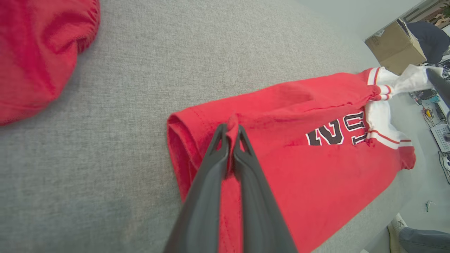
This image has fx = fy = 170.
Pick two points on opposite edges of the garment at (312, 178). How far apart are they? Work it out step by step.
True size ~ 16.2 cm
Edge pixels: (288, 82), (327, 237)
Size in the image = sqrt((327 - 288)**2 + (237 - 82)**2) = 160 px
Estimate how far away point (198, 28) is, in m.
0.165
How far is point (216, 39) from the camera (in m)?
0.171
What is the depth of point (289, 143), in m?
0.168
